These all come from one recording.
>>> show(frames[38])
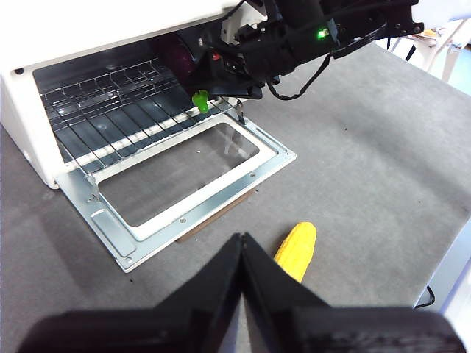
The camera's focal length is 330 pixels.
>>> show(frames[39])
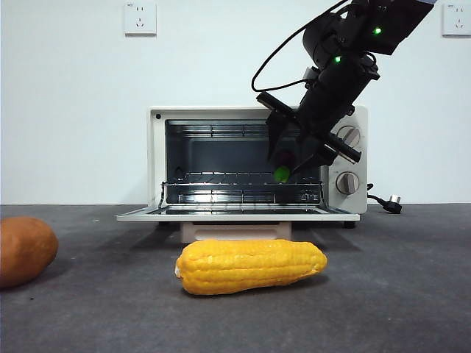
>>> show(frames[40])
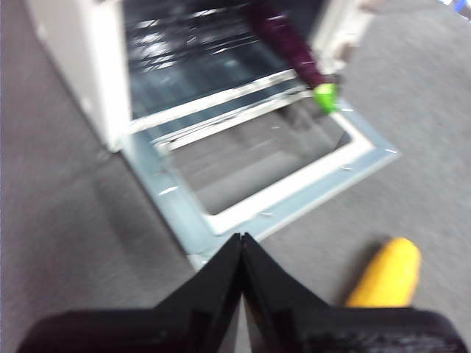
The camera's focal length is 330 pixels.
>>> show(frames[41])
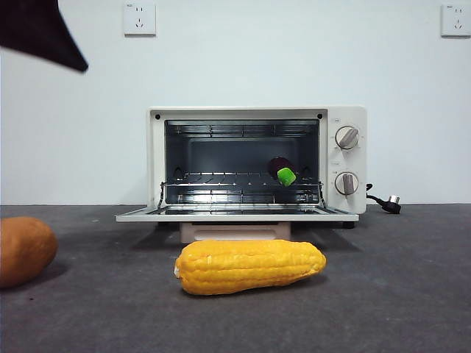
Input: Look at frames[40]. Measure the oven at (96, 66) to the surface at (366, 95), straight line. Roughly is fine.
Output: Around 0.43 m.
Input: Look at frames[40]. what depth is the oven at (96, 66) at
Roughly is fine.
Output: Looks like 0.26 m.
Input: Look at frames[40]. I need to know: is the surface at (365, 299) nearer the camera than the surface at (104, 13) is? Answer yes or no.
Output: No
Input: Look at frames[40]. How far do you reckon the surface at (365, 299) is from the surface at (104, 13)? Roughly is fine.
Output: ~0.32 m
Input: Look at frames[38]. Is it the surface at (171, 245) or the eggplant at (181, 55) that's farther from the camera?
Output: The farther one is the eggplant at (181, 55).
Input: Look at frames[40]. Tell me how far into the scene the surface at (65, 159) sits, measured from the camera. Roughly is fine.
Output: I'd estimate 0.37 m.
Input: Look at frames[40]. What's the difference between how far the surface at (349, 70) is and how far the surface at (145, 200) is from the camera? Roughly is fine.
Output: Just about 0.20 m.
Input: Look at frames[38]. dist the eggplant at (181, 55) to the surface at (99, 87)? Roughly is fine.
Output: ~0.14 m
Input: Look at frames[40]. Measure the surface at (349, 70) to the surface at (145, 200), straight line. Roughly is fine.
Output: Somewhere around 0.41 m.
